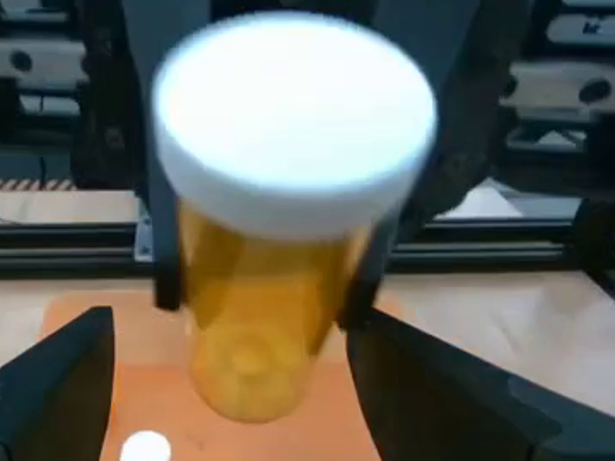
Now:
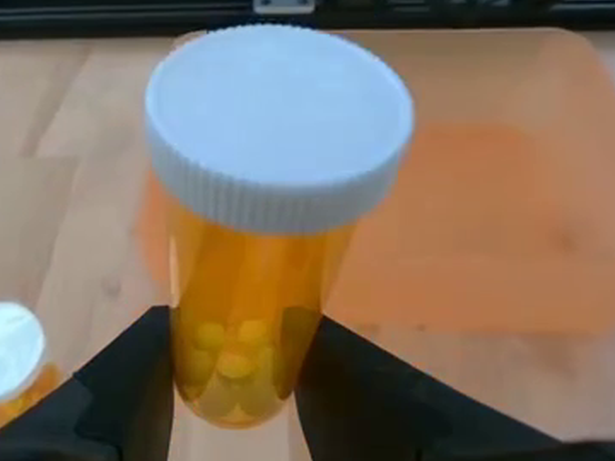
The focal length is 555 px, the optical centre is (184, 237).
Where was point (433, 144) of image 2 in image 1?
hidden
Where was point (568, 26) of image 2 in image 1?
[399, 269]
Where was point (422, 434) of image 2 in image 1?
on the gripper
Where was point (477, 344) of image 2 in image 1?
out of view
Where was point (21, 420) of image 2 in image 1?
on the gripper
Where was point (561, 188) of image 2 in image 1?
hidden
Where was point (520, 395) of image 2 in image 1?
out of view
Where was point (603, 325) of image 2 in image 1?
out of view
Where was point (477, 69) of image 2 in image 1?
hidden
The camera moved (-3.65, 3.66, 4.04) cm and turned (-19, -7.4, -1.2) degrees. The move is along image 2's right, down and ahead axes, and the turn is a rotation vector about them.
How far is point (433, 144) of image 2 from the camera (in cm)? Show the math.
Same point in image 1: hidden, so can't triangulate
Estimated depth ~ 37.4 cm
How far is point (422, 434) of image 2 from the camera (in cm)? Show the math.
Same point in image 1: it moves with the camera, so can't triangulate
Estimated depth ~ 6.0 cm
